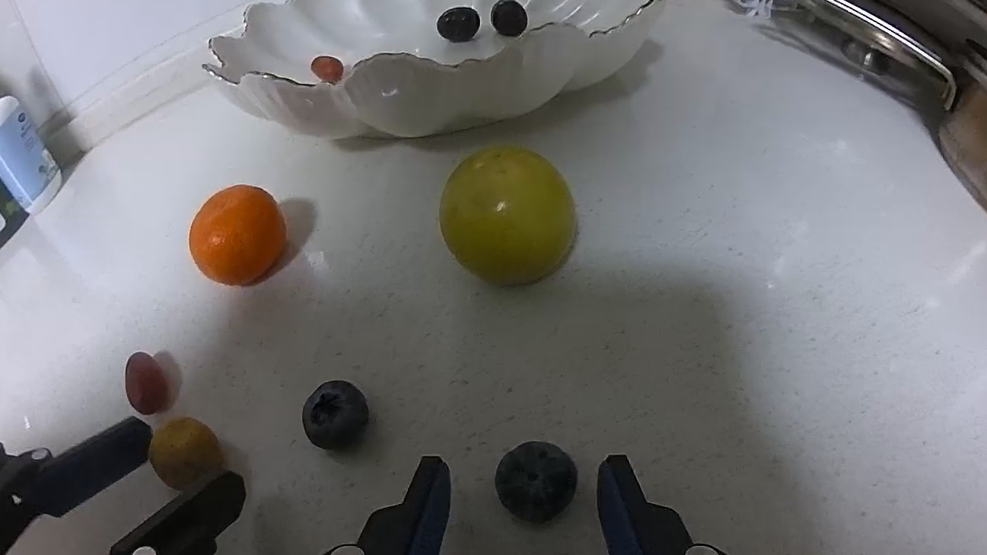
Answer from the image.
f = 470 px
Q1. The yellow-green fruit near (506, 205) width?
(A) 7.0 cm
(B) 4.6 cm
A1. B

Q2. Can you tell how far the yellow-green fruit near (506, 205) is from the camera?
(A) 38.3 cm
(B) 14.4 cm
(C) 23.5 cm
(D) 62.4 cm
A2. B

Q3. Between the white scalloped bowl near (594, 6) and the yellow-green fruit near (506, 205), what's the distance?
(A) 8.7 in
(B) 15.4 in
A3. A

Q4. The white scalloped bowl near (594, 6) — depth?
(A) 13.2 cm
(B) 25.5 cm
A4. B

